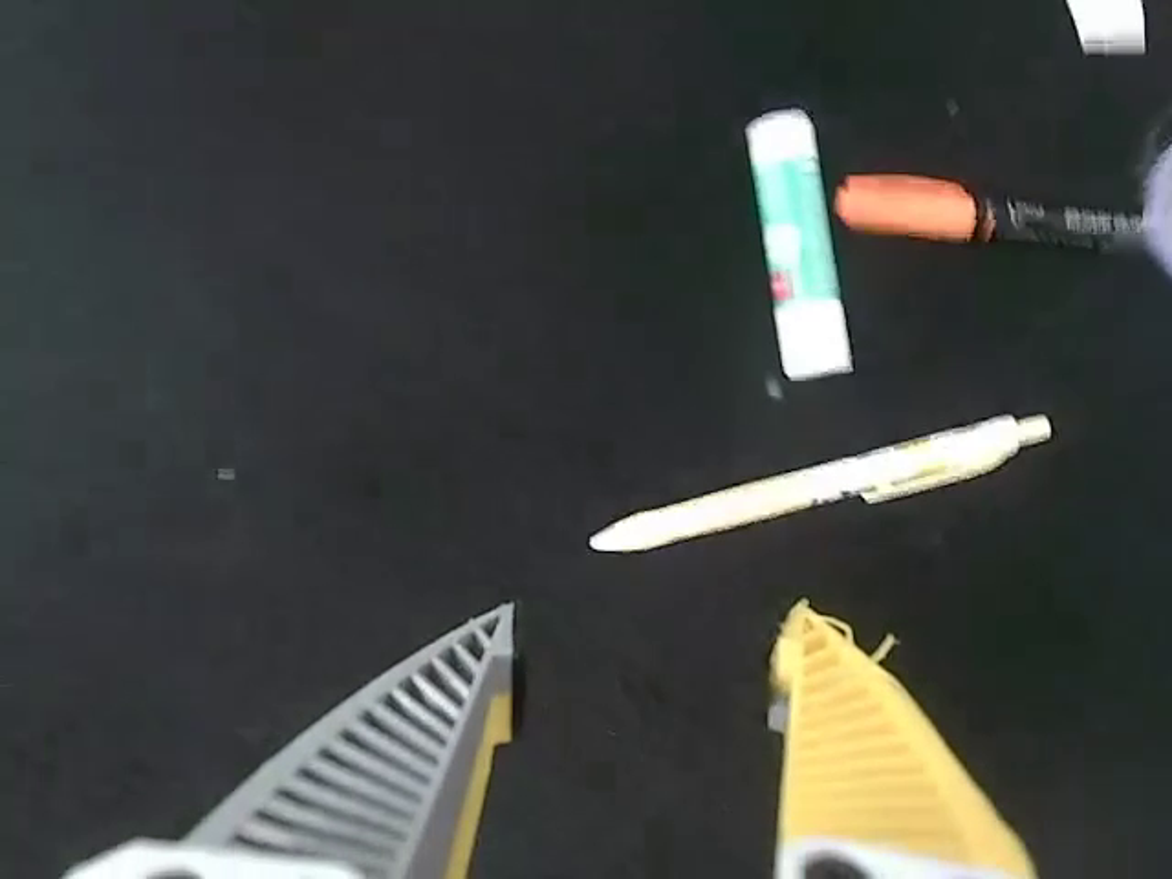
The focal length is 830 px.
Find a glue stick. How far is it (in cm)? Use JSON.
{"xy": [799, 244], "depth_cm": 26.5}
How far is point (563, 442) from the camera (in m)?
0.276
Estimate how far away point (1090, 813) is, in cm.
26.6
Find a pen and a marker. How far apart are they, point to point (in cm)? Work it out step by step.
Pen: pixel (824, 486), depth ~ 26.9 cm
Marker: pixel (971, 215), depth ~ 26.1 cm
Offset across the image ~ 9.5 cm
Depth offset = 26.9 - 26.1 = 0.8 cm
Distance = sqrt(offset across the image**2 + depth offset**2) = sqrt(9.5**2 + 0.8**2) = 9.5 cm
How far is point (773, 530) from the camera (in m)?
0.271
